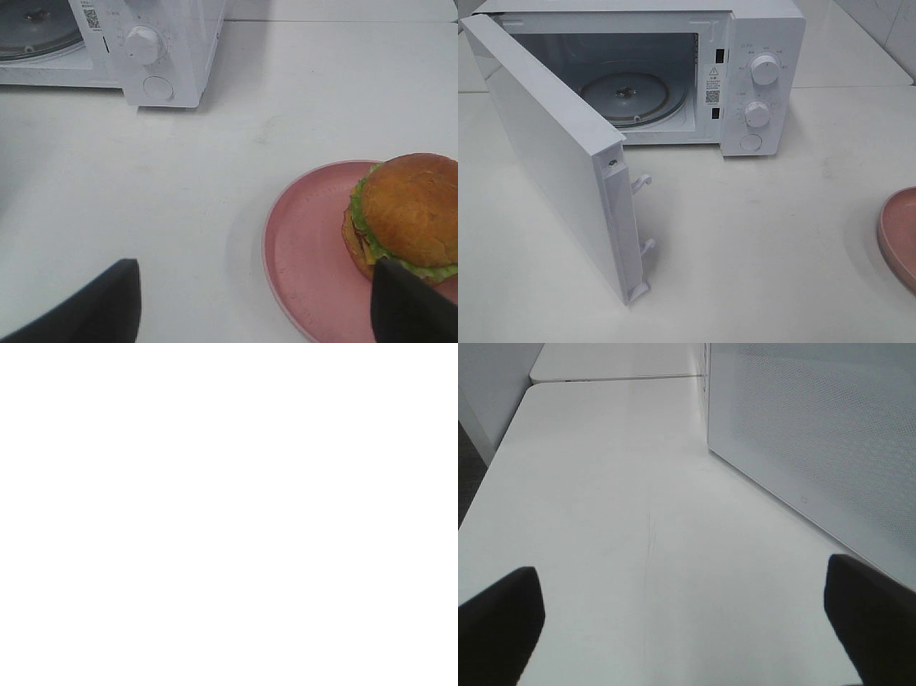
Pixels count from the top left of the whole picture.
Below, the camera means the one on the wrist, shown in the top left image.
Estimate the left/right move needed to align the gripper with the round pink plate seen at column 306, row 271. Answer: It's 2.0 inches to the right.
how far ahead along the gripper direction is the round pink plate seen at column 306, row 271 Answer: 8.9 inches ahead.
